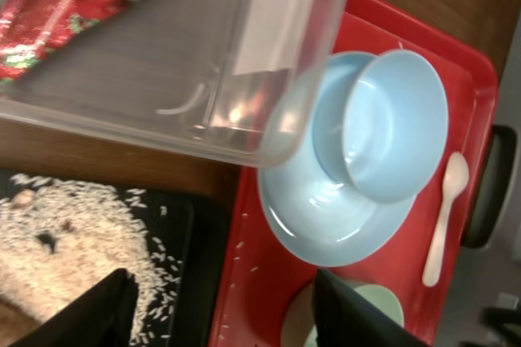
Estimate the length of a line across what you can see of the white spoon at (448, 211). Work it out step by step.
Real size ≈ 15.6 cm
Endpoints: (433, 285), (461, 154)
Apparent size = sqrt((461 - 433)^2 + (285 - 154)^2) = 134 px
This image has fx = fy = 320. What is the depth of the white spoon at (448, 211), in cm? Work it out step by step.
Distance = focal length * real size / apparent size = 320 * 15.6 / 134 = 37.3 cm
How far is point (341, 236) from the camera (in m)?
0.300
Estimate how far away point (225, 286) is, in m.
0.258
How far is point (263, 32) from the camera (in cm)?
18.3
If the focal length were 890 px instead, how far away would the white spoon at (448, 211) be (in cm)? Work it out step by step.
Distance = focal length * real size / apparent size = 890 * 15.6 / 134 = 103.6 cm
